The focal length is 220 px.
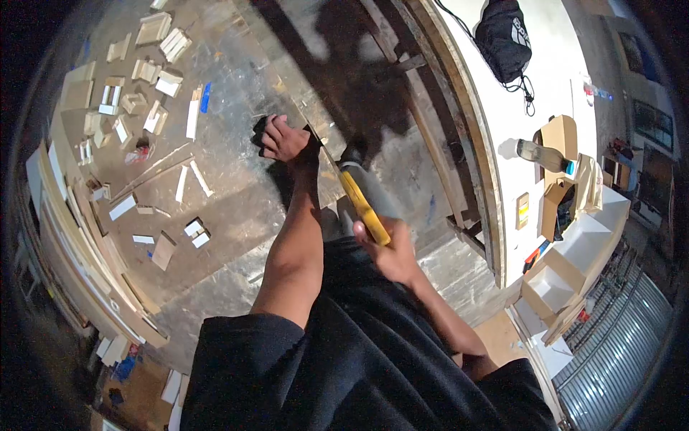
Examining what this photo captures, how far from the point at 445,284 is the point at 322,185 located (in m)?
1.67

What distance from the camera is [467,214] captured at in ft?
5.07

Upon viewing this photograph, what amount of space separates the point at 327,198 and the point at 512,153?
0.66m

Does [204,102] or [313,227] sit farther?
[204,102]

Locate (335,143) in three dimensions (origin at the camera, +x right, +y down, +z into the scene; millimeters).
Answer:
(-78, -394, 1195)

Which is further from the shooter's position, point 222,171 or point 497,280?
point 497,280

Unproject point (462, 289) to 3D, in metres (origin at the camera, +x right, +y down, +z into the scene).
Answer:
(1.106, 0.733, 1.875)

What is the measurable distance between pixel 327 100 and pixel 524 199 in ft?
3.52

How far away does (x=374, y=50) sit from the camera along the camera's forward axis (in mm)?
980

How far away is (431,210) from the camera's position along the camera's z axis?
148.8 centimetres

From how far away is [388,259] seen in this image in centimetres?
29.7

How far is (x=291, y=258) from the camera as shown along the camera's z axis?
287mm

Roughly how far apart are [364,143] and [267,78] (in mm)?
864

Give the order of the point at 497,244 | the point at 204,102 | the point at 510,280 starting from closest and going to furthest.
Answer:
the point at 204,102 < the point at 497,244 < the point at 510,280

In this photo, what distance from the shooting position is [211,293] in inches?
55.00

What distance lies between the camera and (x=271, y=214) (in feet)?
1.82

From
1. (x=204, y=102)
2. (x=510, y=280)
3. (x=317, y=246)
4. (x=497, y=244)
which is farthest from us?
(x=510, y=280)

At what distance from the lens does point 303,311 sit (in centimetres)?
24.5

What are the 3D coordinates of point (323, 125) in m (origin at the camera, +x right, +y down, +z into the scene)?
(-0.141, -0.479, 1.129)

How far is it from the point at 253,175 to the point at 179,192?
0.22 metres

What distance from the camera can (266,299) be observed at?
0.758ft

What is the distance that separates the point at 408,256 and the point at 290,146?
1.040ft
